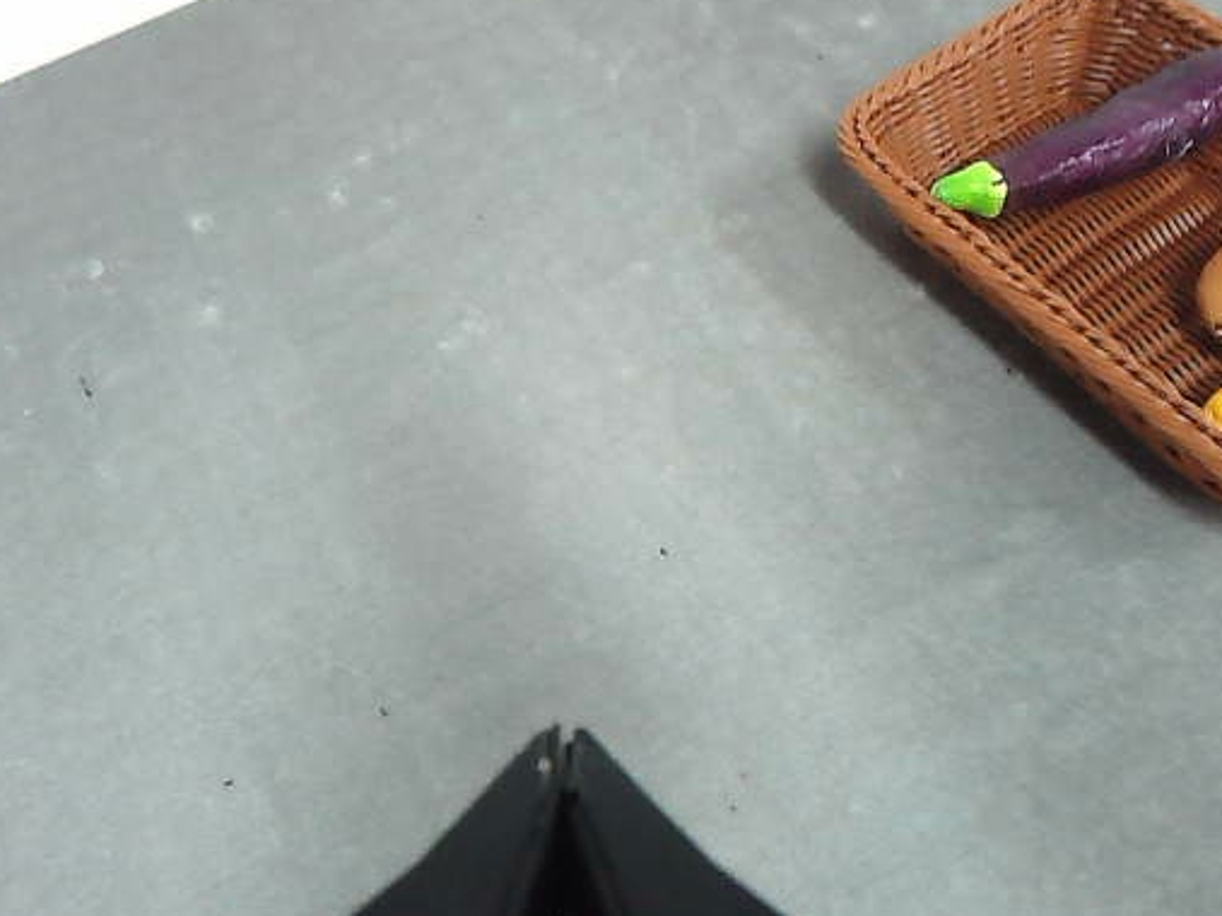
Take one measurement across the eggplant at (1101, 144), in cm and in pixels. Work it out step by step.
Actual size ~ 3.3 cm
Edge pixels: (1088, 116), (1119, 179)
Size in the image = sqrt((1119 - 1088)**2 + (179 - 116)**2) = 70 px
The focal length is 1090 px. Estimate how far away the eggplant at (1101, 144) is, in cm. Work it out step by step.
Depth = focal length * actual size / size in the image = 1090 * 3.3 / 70 = 51.4 cm
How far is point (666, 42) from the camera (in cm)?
66.3
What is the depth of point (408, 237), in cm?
61.4
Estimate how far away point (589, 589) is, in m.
0.500
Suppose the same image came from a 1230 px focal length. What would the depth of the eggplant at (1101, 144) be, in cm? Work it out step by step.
Depth = focal length * actual size / size in the image = 1230 * 3.3 / 70 = 58.0 cm
